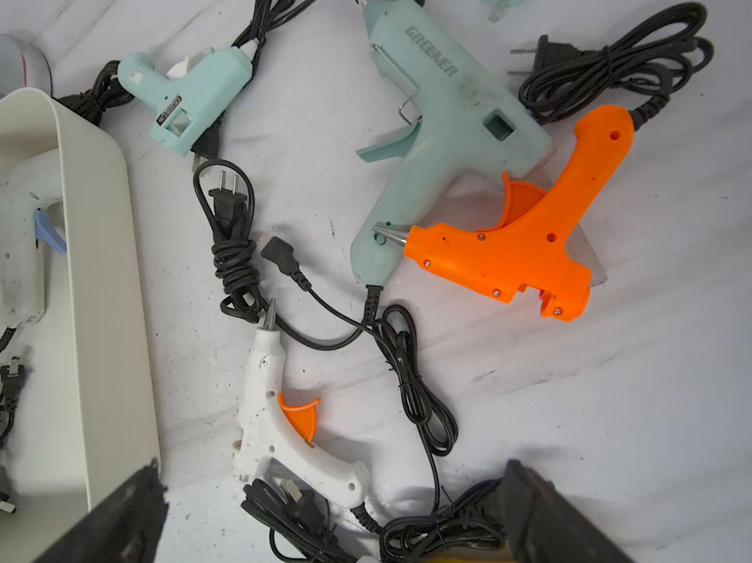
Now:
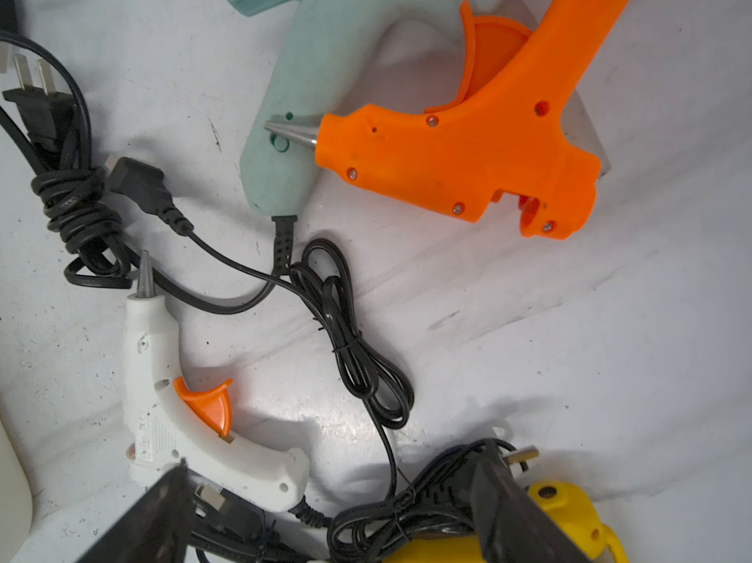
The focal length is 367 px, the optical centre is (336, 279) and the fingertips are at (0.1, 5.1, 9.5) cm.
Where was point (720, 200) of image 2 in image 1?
[695, 311]
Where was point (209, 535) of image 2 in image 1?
[287, 521]
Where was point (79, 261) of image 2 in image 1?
[229, 299]
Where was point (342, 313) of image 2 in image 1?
[409, 358]
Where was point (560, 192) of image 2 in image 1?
[564, 289]
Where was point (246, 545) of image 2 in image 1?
[313, 537]
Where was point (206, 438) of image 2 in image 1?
[296, 440]
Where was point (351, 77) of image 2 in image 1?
[430, 203]
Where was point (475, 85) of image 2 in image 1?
[510, 219]
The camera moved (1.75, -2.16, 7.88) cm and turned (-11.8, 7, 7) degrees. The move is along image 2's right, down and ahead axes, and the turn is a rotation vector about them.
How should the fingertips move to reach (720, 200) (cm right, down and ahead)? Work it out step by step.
Match in image 1: (695, 311)
Lens distortion: small
Corrected for the turn = (695, 311) rotated by (11.8, -7, -7) degrees = (617, 198)
Shift in x = 617 - 720 = -103 px
Pixels from centre = 617 - 336 = 281 px
Depth = (focal length * move right - pixels from centre * move ahead) / shift = (367 * 1.75 - 281 * 7.88) / (-103) = (642.25 - 2214.28) / (-103) = -1572.03 / (-103) = 15.3 cm
Right of the camera: about 16.1 cm
Down from the camera: about -3.1 cm
From the fingertips = (right, down, depth) - fingertips = (16.1, -3.1, 15.3) - (0.1, 5.1, 9.5) = (16.0, -8.2, 5.8) cm
Would closing now pinch that exact spot? no
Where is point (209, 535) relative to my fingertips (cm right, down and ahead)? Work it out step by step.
Match in image 1: (287, 521)
Lens distortion: small
Corrected for the turn = (287, 521) rotated by (11.8, -7, -7) degrees = (271, 434)
Shift in y = 434 - 535 = -101 px
Pixels from centre = 434 - 279 = 155 px
Depth = (focal length * move down - pixels from centre * move ahead) / shift = (367 * (-2.16) - 155 * 7.88) / (-101) = (-792.72 - 1221.4) / (-101) = -2014.12 / (-101) = 19.9 cm
Right of the camera: about -6.9 cm
Down from the camera: about 13.0 cm
From the fingertips = (right, down, depth) - fingertips = (-6.9, 13.0, 19.9) - (0.1, 5.1, 9.5) = (-7.0, 7.9, 10.4) cm
Would closing now pinch that exact spot? no
